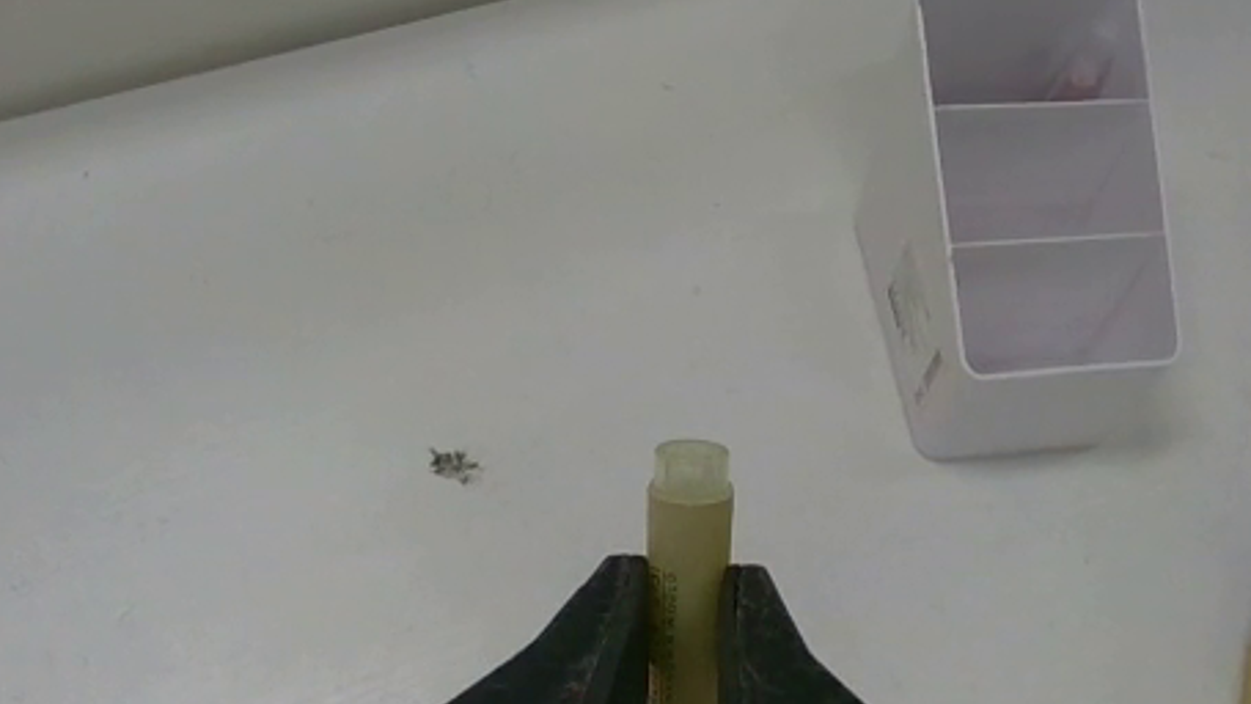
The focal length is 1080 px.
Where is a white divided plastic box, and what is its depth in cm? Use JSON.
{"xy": [1015, 251], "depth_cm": 41.7}
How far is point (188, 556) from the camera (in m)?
0.418
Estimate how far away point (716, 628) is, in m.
0.138
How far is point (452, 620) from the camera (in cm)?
41.6
